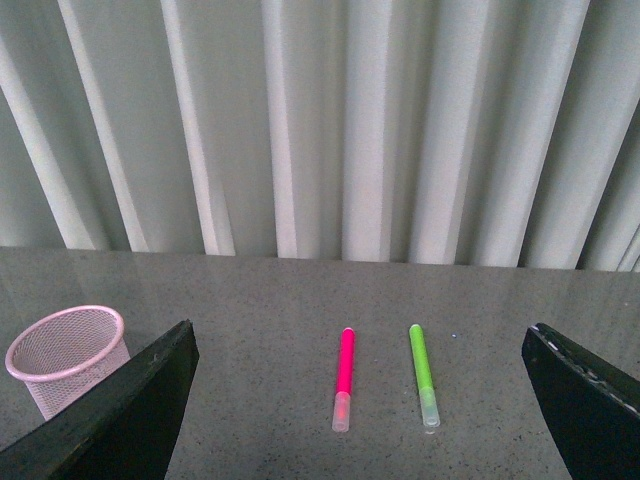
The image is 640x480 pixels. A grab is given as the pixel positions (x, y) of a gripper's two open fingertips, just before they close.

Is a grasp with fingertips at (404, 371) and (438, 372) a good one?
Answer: Yes

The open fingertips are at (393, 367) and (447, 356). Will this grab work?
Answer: Yes

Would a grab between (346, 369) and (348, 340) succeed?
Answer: No

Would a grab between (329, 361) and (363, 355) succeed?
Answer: Yes

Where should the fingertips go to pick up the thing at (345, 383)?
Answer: [[328, 373], [362, 376]]

